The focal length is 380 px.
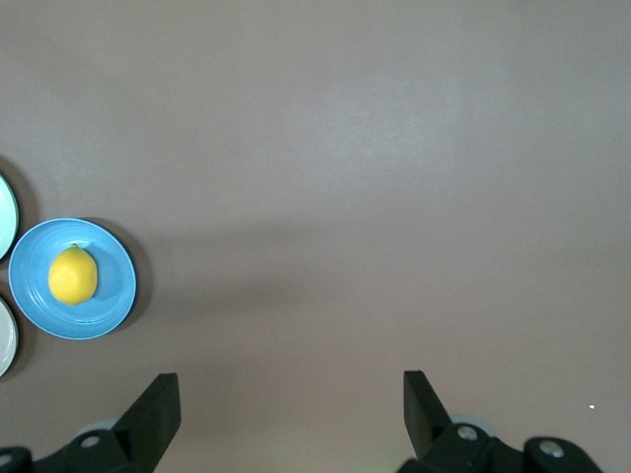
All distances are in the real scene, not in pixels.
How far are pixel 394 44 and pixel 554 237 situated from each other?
39.6 centimetres

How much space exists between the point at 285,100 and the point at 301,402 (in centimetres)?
50.2

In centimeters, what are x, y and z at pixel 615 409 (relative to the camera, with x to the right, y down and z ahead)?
(52.1, 30.0, 66.2)

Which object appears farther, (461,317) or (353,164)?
(461,317)

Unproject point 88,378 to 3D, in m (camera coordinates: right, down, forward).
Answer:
(-0.397, 0.244, 0.654)

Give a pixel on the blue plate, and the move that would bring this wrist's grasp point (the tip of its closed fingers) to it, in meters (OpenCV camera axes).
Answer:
(111,299), offset (-0.328, 0.041, 0.459)

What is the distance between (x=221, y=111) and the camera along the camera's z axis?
0.58 m

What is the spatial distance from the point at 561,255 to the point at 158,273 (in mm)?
659

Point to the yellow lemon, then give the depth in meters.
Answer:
(74, 274), 0.571 meters

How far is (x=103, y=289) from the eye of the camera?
621 millimetres

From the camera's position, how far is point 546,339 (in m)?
0.64

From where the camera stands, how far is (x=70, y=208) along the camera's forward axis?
606mm

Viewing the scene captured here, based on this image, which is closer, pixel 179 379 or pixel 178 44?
pixel 178 44

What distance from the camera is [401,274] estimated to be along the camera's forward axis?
62.2 cm

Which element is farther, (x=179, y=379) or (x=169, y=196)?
(x=179, y=379)

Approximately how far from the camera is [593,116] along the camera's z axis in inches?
22.84

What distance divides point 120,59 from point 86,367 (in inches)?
20.00

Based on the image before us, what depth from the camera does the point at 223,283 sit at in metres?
0.62

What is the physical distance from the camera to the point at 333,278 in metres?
0.62
